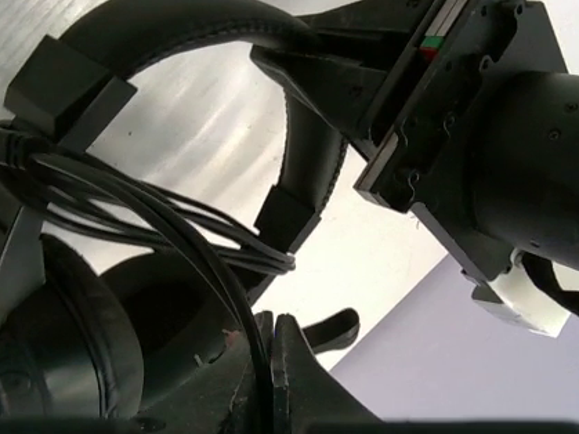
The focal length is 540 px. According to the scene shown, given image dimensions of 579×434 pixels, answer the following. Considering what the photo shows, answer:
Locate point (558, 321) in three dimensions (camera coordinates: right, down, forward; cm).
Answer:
(11.8, 4.6, 23.1)

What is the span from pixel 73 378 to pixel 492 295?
0.158 meters

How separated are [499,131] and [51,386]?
0.507 feet

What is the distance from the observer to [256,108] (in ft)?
1.037

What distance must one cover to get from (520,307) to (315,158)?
0.112 metres

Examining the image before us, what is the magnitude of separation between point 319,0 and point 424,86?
15.8 cm

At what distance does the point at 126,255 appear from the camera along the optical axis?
1.061 feet

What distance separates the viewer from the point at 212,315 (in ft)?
0.768

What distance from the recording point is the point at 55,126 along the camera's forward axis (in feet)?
0.468

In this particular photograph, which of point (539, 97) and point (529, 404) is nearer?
point (539, 97)

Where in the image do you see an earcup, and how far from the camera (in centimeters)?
(61,340), 16.1 centimeters

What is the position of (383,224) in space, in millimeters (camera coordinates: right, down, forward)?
(90, 8, 521)

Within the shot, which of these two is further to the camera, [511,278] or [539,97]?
[511,278]

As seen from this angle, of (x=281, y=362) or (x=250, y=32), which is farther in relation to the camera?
(x=250, y=32)

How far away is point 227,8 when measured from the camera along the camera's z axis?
167 mm

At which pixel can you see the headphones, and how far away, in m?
(6, 257), 0.149 m

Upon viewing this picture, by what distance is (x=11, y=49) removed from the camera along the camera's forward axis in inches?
8.39

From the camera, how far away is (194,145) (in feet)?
0.998

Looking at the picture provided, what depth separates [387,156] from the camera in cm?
15.9
